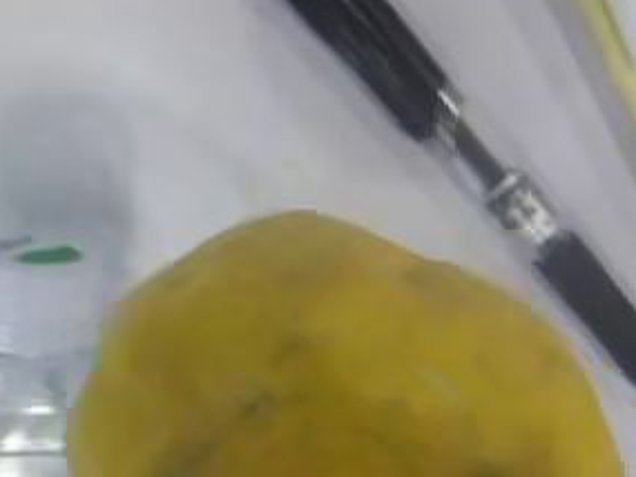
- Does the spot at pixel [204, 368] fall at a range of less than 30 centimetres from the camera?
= yes
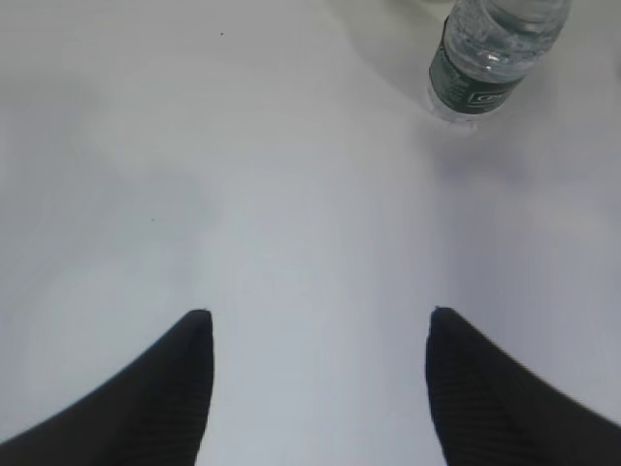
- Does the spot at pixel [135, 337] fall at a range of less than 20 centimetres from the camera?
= no
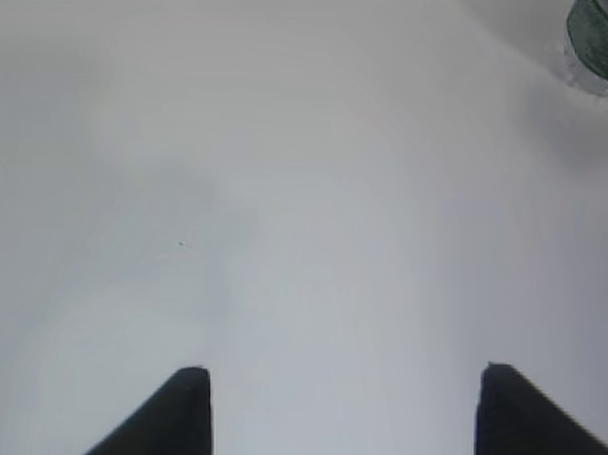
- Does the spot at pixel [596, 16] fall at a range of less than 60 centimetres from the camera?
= yes
